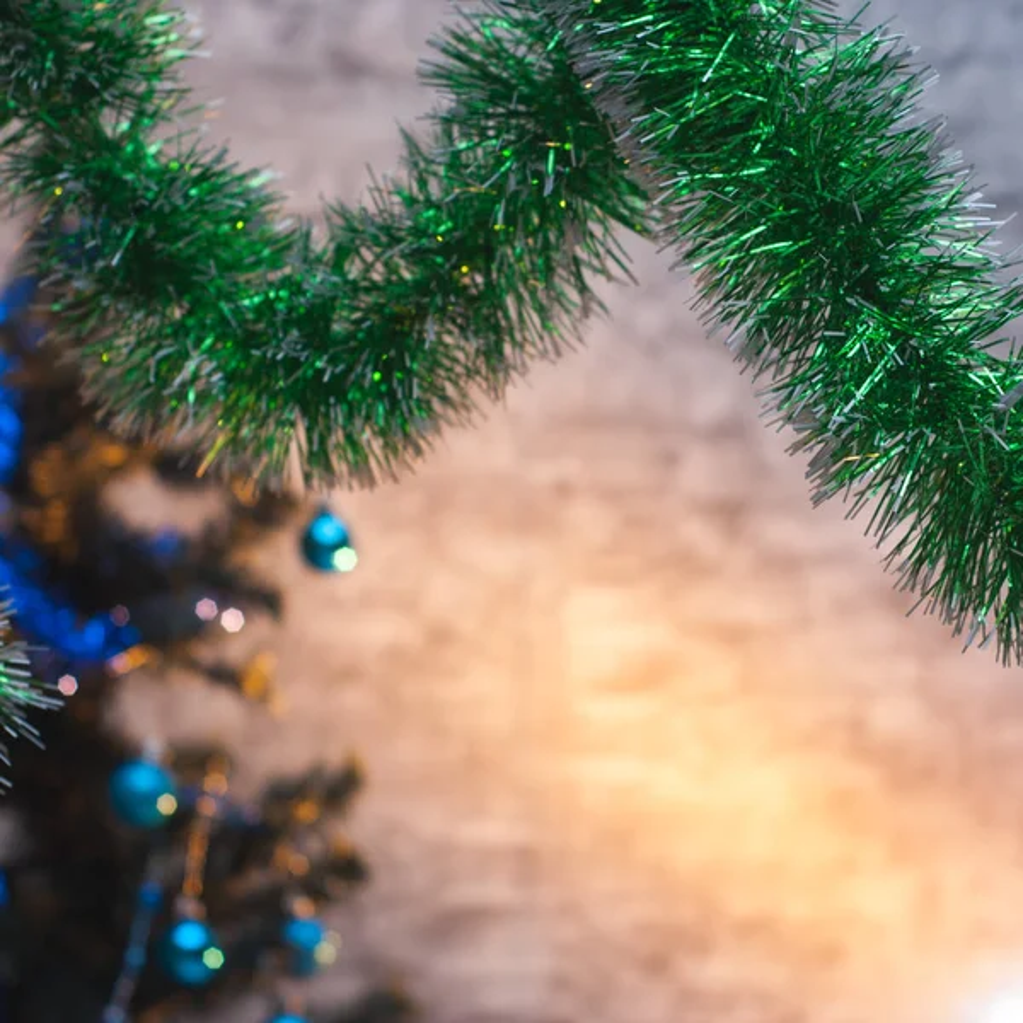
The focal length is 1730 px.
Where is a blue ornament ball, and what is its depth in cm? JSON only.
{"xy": [191, 953], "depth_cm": 142.3}
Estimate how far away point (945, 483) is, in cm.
72.9
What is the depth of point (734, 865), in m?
1.639
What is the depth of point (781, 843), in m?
1.636
